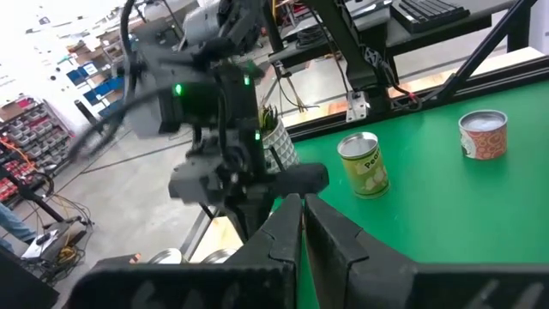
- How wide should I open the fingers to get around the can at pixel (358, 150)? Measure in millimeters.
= 61
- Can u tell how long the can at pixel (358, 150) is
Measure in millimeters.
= 118
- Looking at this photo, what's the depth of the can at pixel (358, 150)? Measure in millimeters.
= 481
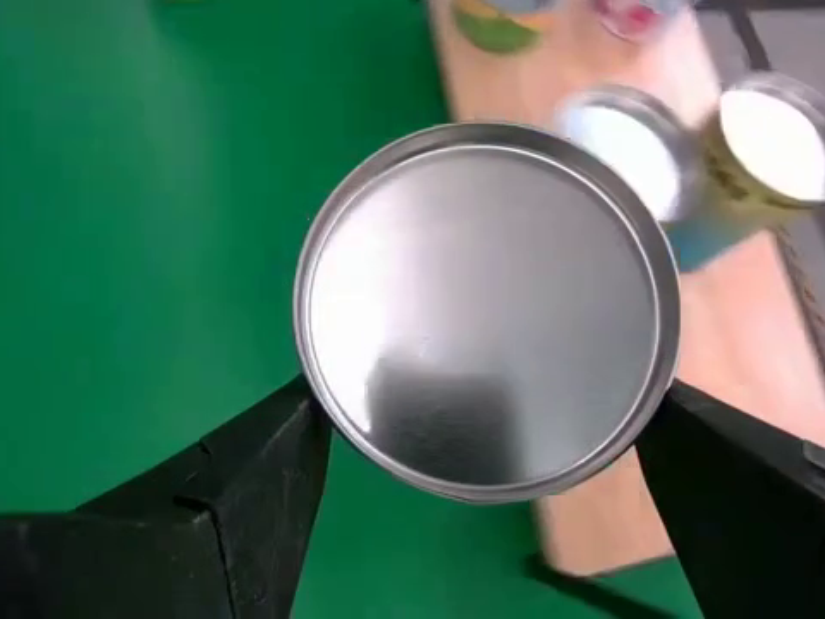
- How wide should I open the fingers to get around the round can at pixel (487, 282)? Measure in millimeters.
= 65
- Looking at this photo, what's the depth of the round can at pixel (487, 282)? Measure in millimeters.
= 99
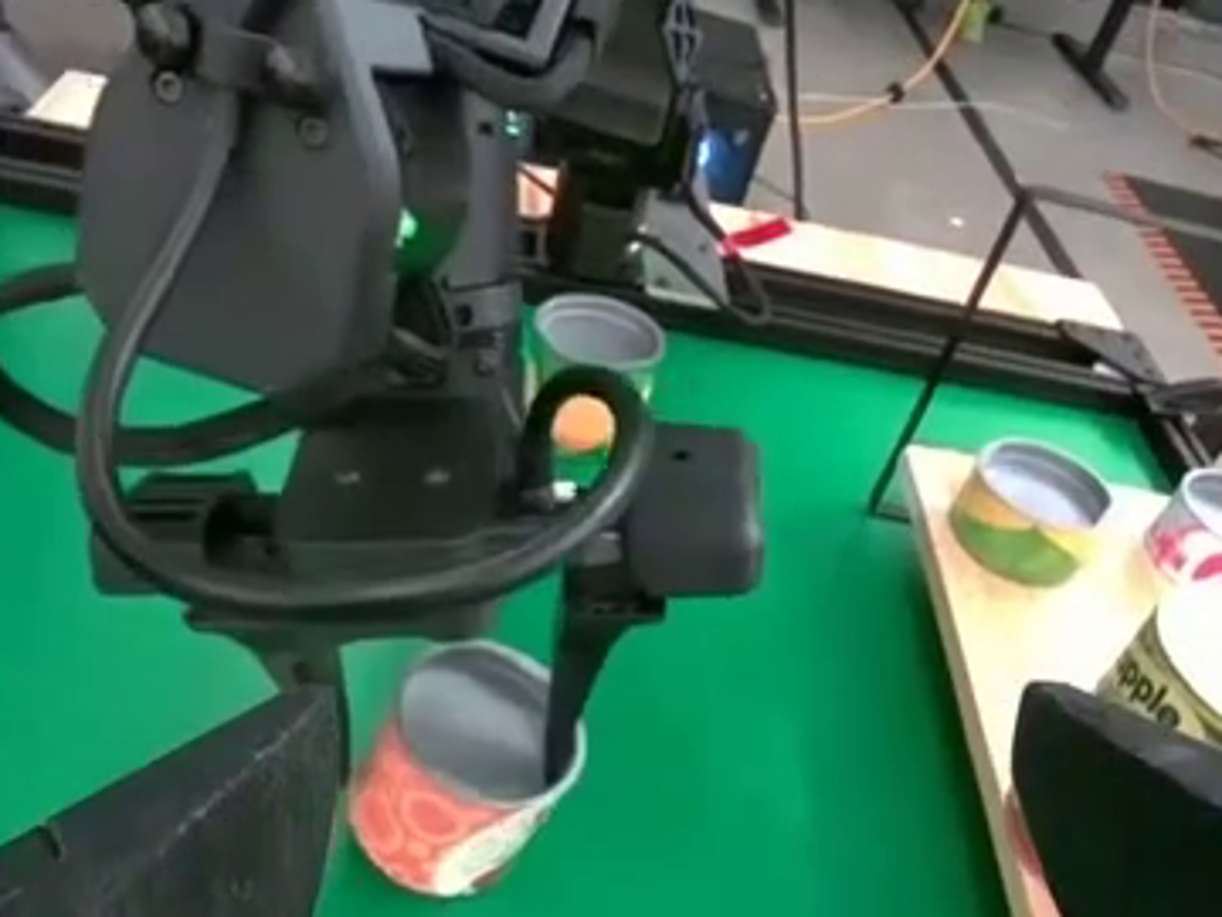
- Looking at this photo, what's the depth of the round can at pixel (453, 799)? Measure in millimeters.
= 325
